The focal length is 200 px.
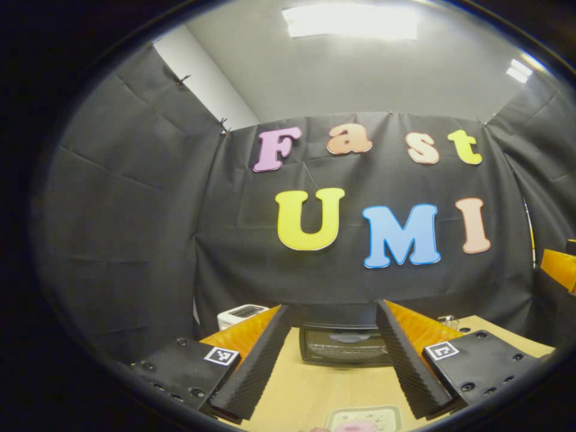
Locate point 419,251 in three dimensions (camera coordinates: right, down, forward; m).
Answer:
(0.600, 0.191, 0.724)

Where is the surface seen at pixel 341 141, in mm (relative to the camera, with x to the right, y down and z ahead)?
(316, -530, 1083)

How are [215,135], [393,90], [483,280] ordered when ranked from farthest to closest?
[393,90] → [215,135] → [483,280]

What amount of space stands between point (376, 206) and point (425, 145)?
0.598 metres

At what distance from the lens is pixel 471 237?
0.621 m

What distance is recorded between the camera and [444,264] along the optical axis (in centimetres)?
65.2

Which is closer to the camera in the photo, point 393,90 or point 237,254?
point 237,254

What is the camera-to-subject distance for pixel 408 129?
0.972 meters

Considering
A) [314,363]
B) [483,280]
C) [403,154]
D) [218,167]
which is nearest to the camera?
[314,363]

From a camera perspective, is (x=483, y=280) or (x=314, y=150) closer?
(x=483, y=280)

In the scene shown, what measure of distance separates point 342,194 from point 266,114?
2660 millimetres

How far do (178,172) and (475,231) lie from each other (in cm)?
169.9

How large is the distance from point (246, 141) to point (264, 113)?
192.8 cm

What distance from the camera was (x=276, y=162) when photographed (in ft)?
3.891

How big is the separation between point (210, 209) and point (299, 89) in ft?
7.656

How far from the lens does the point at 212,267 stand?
100.2 centimetres

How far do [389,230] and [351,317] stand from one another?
1.601ft

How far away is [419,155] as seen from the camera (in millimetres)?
875

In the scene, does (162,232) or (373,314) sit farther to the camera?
(162,232)

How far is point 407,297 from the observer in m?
0.676

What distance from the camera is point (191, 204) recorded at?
104.6 cm

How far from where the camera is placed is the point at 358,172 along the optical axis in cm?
96.4

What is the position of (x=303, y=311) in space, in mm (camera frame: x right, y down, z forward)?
(57, 520, 823)
